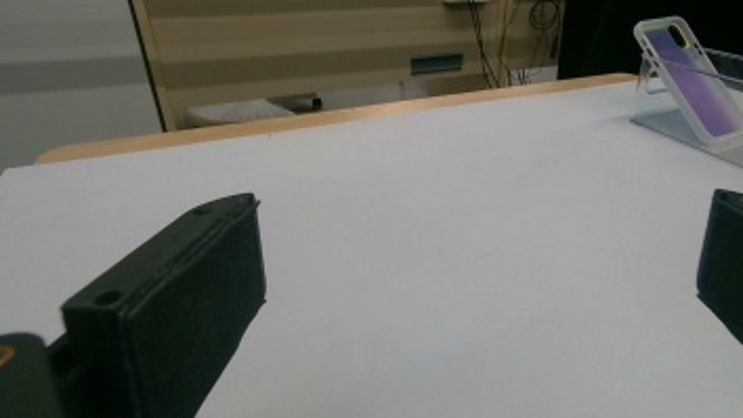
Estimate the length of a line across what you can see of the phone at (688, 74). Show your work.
Real span ≈ 15.1 cm
Edges: (654, 20), (730, 141)
Span in the image = √((730 − 654)² + (141 − 20)²) = 143 px
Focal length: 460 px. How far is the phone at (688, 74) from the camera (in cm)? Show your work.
Distance from the camera = focal length × real span / span in the image = 460 × 15.1 / 143 = 48.6 cm
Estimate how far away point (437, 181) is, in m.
0.364
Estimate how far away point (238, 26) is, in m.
1.303
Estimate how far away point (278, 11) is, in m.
1.333
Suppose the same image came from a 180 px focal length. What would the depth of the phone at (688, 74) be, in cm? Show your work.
Distance from the camera = focal length × real span / span in the image = 180 × 15.1 / 143 = 19.0 cm
